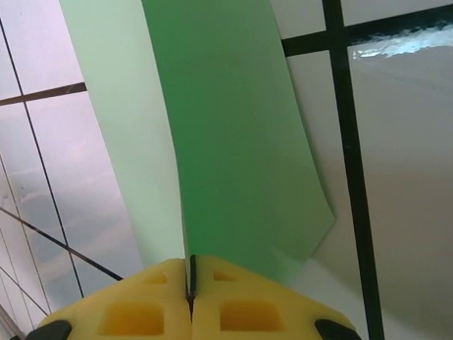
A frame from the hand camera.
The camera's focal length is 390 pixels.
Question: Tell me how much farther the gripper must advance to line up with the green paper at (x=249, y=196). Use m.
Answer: 0.020 m

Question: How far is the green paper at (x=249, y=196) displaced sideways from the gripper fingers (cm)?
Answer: right by 1.6 cm

